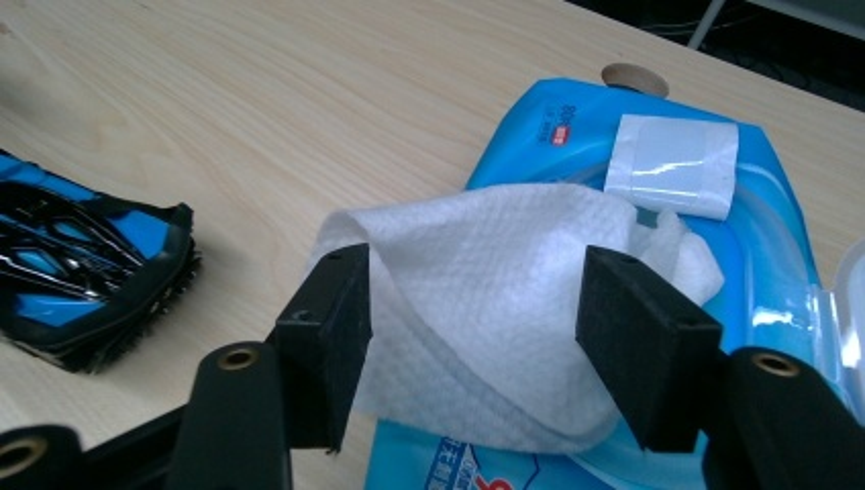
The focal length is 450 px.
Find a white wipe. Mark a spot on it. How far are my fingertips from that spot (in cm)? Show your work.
Where the fingertips would meet: at (467, 270), depth ~ 11.2 cm
White wipe: at (478, 372), depth ~ 9.9 cm
Forward = object depth - fingertip depth = 9.9 - 11.2 = -1.3 cm
Right of the fingertips ~ 0.2 cm
Down from the fingertips ~ 2.2 cm
Distance = sqrt(forward**2 + right**2 + down**2) = sqrt((-1.3)**2 + 0.2**2 + 2.2**2) = 2.6 cm
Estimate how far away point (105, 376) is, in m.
0.166
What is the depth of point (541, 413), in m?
0.096
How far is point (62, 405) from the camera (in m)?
0.159
